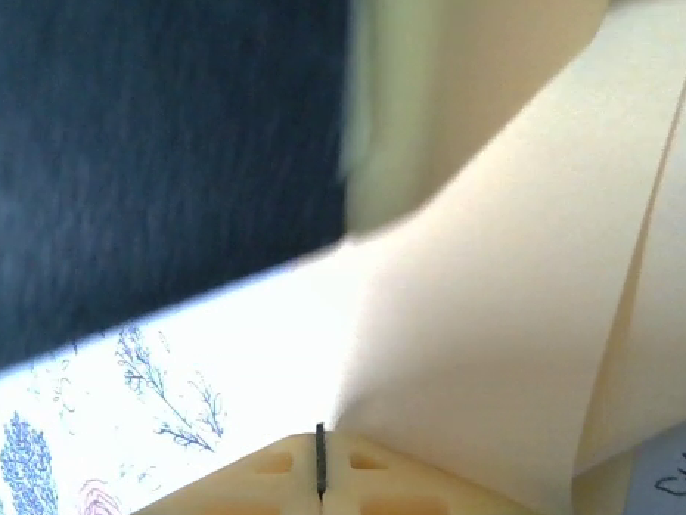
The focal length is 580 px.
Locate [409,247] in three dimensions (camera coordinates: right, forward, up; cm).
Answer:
(0.9, 8.1, 0.1)

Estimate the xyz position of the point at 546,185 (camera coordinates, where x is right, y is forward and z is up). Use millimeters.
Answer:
(24, 68, 8)

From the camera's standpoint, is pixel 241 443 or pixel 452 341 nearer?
pixel 452 341

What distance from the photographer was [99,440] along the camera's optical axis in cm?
15.7

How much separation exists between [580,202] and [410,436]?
0.041m

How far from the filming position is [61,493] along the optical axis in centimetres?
18.2

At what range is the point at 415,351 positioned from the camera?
8.3 centimetres

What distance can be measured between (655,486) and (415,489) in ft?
0.088

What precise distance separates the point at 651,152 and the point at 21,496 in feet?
0.770

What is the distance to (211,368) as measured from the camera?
0.117 m

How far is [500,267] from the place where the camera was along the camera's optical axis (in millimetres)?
73

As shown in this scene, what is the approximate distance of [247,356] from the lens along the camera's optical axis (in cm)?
10.9

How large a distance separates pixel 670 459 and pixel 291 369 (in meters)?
0.058

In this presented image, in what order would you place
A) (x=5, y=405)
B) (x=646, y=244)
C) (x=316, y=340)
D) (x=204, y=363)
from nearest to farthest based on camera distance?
(x=646, y=244)
(x=316, y=340)
(x=204, y=363)
(x=5, y=405)

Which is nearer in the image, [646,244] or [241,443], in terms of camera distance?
[646,244]

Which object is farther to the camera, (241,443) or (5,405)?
(5,405)

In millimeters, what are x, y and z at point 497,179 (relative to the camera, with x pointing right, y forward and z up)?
(19, 71, 10)

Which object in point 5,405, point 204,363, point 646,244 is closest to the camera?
point 646,244

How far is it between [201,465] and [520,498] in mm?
74

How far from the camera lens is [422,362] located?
0.270ft

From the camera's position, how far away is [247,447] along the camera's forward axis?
0.112 meters

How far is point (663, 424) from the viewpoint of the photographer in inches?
2.48
